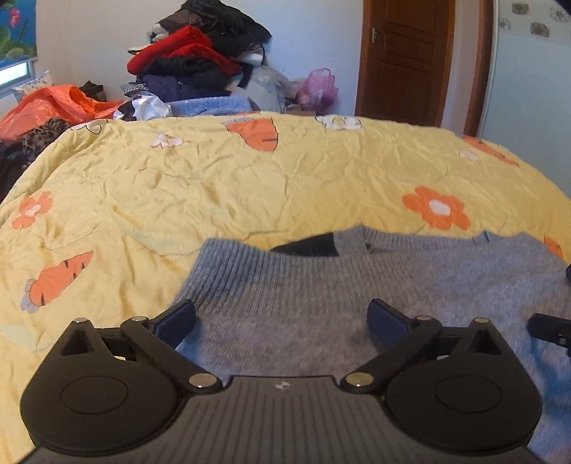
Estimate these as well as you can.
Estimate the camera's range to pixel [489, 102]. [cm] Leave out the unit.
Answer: 94.8
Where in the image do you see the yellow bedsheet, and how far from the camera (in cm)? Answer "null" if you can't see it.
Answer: [213, 185], 32.0 cm
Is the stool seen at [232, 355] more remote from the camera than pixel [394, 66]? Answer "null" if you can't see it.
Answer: null
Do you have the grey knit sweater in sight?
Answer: Yes
